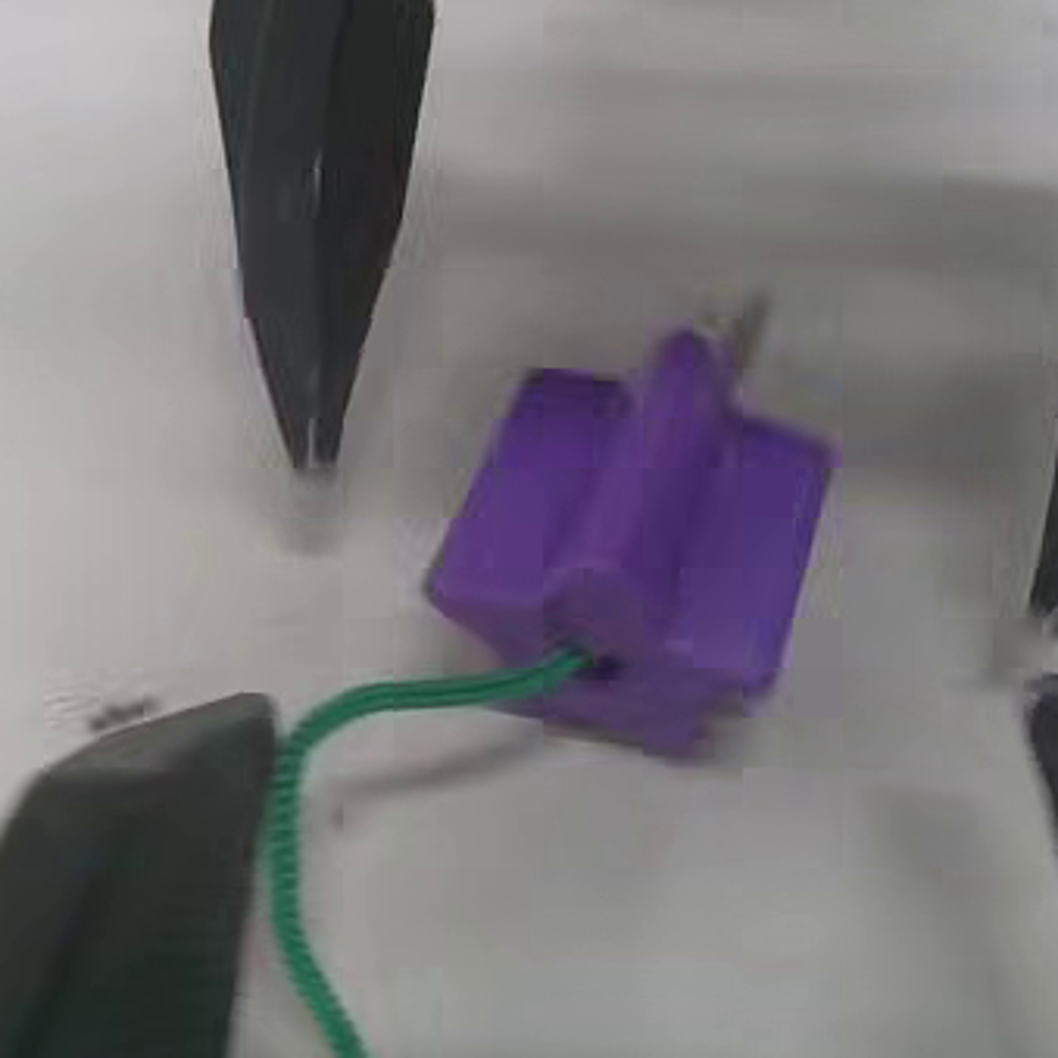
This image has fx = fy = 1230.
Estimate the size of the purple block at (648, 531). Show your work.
Actual size ≈ 3.7 cm
Endpoints: (554, 720), (729, 371)
Size in the image = sqrt((729 - 554)^2 + (720 - 371)^2) = 390 px
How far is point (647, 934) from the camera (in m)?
0.11
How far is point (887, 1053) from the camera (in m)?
0.10
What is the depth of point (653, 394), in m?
0.11
